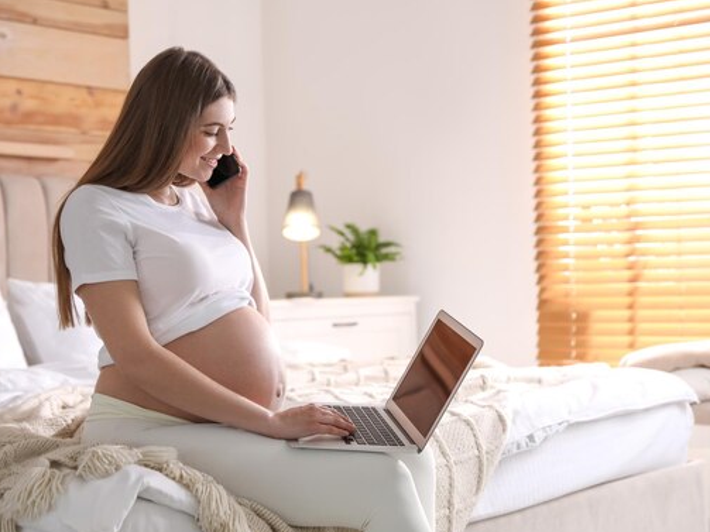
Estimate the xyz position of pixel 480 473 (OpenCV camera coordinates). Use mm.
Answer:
(229, 379, 2107)

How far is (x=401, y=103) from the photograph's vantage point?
513cm

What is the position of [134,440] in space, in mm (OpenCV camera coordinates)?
(-346, 275, 1828)

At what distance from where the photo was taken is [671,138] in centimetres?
437

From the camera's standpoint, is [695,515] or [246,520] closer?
[246,520]

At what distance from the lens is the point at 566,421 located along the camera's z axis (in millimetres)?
2417

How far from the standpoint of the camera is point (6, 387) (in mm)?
2947

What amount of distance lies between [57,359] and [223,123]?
1.86 meters

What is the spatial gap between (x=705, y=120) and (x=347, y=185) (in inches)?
66.4

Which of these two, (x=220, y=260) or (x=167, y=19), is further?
(x=167, y=19)

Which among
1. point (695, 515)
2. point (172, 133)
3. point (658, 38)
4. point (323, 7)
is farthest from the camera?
point (323, 7)

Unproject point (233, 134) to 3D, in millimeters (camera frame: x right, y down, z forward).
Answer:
(-556, -601, 5305)

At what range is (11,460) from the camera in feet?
5.82

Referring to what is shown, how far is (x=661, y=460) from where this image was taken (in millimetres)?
2778

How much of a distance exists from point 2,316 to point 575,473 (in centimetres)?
191

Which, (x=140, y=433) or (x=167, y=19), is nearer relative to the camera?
(x=140, y=433)

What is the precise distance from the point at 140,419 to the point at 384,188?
3418mm

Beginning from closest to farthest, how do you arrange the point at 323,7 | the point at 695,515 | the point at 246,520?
the point at 246,520 → the point at 695,515 → the point at 323,7

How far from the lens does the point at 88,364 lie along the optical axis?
3476 millimetres

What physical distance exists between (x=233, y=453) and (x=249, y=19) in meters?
4.01

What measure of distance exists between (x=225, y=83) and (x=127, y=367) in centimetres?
54

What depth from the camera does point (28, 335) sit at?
3.68m

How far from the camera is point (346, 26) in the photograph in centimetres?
528
